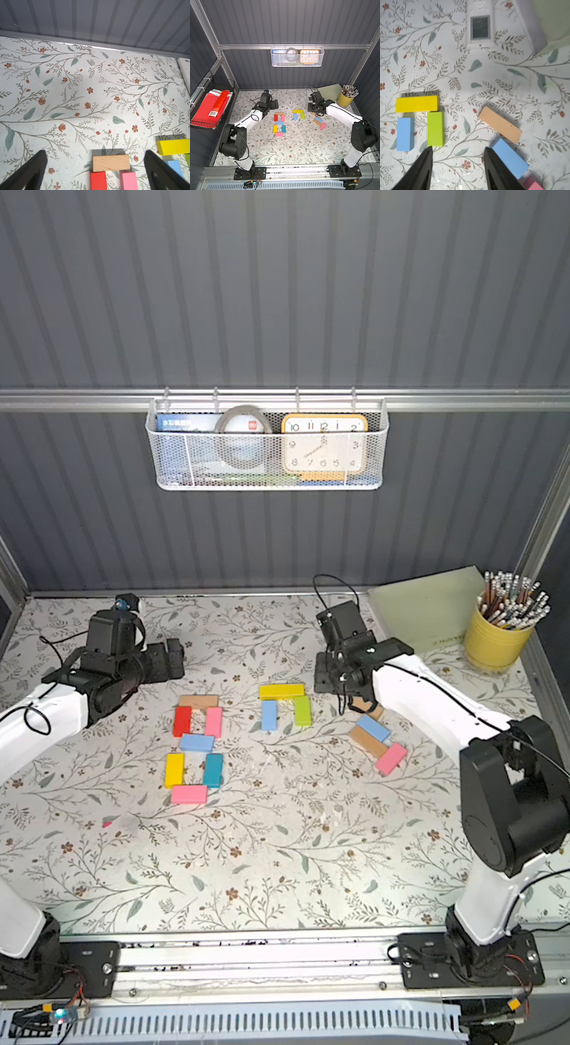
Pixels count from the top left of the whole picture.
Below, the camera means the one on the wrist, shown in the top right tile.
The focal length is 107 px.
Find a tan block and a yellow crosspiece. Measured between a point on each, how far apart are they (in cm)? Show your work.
Tan block: at (500, 124), depth ≈ 19.2 cm
Yellow crosspiece: at (417, 103), depth ≈ 21.7 cm
Difference across the image ≈ 16.3 cm
Depth difference = 21.7 - 19.2 = 2.5 cm
Total distance = √(difference across the image² + depth difference²) = √(16.3² + 2.5²) = 16.5 cm
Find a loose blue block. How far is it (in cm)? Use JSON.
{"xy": [509, 158], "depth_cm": 18.3}
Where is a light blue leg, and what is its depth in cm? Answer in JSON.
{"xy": [404, 134], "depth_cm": 21.2}
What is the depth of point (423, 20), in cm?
25.4
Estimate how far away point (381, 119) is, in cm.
23.9
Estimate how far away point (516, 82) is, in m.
0.209
